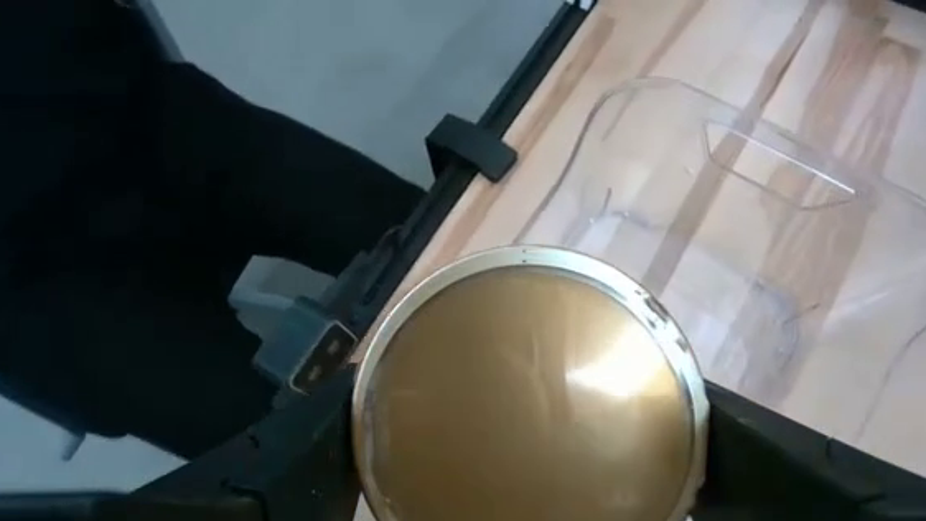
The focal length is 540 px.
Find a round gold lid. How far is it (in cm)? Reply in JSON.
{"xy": [529, 437], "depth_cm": 8.3}
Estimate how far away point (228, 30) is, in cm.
145.3
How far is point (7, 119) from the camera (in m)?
0.489
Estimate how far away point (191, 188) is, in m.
0.610
